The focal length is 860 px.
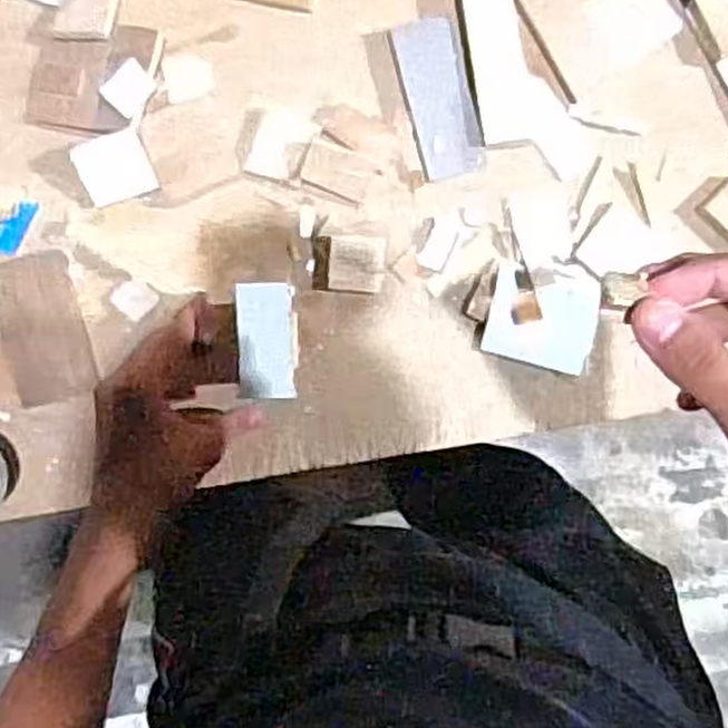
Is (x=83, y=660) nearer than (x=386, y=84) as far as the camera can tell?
Yes

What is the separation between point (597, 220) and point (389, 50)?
0.675ft

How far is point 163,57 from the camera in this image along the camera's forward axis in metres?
0.641

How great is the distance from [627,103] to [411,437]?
12.13 inches

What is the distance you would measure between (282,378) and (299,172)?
6.52 inches

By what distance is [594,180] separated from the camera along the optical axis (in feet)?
2.153

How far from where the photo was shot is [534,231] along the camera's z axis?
0.657 metres

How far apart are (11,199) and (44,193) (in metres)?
0.023

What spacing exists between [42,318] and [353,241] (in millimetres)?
238

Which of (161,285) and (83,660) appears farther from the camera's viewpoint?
(161,285)

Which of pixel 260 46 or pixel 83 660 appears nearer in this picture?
pixel 83 660

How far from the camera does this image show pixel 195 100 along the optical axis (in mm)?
647

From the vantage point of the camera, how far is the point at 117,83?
25.04 inches

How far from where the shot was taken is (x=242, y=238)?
665 mm

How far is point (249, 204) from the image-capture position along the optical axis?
662 mm

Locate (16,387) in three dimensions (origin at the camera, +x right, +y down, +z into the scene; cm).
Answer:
(-25.9, 1.6, 65.7)

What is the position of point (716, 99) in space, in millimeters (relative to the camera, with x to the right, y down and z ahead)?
(273, -205, 648)

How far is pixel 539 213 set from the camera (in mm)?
657

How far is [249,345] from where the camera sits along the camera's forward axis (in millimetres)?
579

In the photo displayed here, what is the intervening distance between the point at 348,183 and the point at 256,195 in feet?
0.234

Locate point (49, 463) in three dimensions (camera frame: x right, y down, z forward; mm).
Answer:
(-238, 74, 674)
